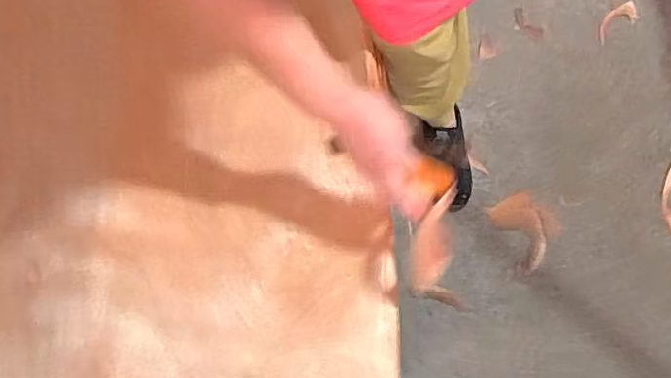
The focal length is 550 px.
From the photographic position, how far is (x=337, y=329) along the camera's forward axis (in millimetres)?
681

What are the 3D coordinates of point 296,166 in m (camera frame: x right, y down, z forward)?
(-0.047, -0.028, 0.750)

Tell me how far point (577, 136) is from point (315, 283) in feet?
2.315

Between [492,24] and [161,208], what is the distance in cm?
83.2

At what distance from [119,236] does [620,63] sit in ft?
3.355

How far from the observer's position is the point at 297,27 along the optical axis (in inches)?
19.66

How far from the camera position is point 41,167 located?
0.816 meters

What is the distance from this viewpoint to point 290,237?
2.378 ft

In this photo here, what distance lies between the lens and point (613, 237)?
1.024 meters

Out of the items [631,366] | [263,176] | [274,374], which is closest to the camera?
[274,374]

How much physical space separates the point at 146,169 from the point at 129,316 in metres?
0.188

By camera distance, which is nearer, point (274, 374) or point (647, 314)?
point (274, 374)

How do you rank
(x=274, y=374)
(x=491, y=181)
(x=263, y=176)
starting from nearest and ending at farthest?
(x=274, y=374), (x=263, y=176), (x=491, y=181)

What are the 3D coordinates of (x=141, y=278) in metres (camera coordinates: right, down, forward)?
(-0.232, 0.111, 0.720)

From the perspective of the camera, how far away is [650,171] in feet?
3.440

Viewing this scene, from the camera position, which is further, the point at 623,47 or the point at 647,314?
the point at 623,47

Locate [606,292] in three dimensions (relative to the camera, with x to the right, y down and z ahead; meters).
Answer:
(0.527, 0.199, 0.995)

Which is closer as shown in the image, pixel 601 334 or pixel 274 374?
pixel 274 374

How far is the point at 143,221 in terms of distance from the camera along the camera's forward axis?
0.740 m

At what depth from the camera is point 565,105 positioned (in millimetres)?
1141

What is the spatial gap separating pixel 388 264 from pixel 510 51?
0.719 m

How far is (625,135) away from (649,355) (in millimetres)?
450

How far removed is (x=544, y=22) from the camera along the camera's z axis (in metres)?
1.198
